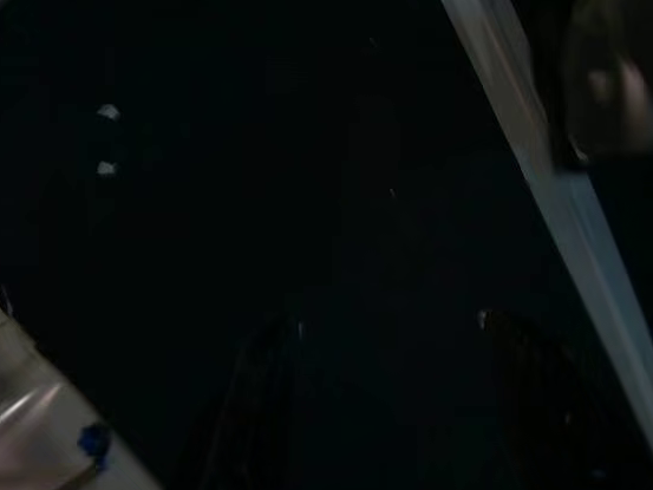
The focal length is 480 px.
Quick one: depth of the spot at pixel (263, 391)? 7.9 centimeters
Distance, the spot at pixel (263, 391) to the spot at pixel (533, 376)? 4.7 centimeters
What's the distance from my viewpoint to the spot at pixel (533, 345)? 8.6 centimeters
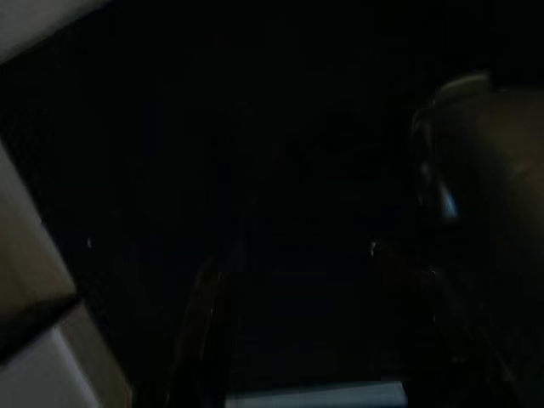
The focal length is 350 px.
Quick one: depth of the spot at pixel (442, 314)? 7.2 centimeters
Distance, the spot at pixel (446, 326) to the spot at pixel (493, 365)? 1.0 centimeters
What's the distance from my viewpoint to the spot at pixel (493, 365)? 6.3 centimeters
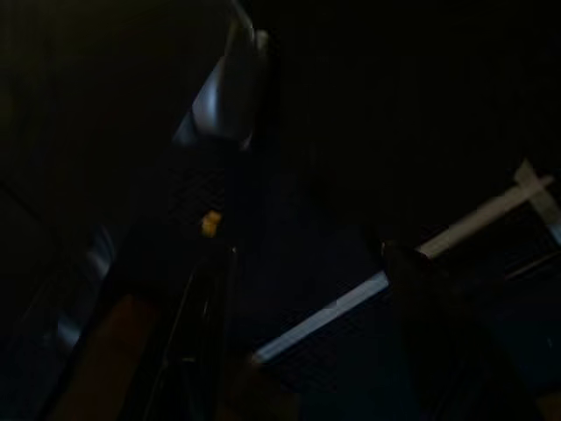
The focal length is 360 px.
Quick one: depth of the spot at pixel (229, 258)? 9.4 centimeters
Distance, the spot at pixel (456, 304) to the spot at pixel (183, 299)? 5.8 centimeters
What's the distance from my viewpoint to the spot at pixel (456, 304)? 7.5 centimeters
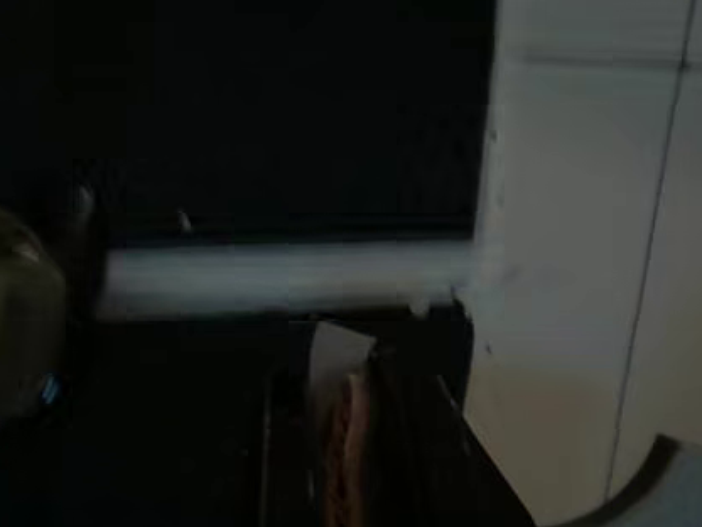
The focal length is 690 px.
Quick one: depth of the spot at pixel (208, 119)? 50.4 centimeters
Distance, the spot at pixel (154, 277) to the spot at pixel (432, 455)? 45.2 centimeters
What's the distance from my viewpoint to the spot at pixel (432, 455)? 7.8 centimeters
